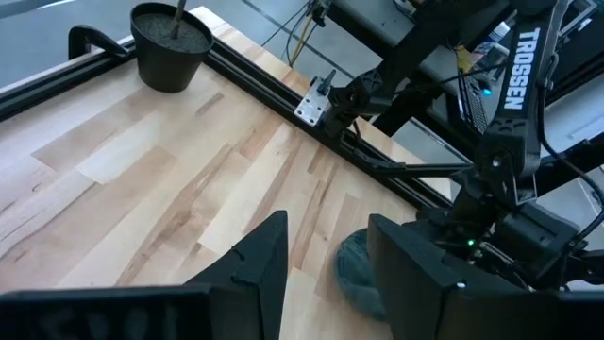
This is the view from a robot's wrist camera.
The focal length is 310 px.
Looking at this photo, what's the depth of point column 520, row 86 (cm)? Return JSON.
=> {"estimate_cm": 36.4}
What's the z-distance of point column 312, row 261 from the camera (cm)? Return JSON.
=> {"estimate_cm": 46.4}
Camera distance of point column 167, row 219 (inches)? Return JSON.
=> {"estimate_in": 15.5}
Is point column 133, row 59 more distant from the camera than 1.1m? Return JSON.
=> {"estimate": false}
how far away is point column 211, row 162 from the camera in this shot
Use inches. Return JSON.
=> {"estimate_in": 18.9}
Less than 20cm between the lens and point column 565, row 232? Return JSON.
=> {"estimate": false}
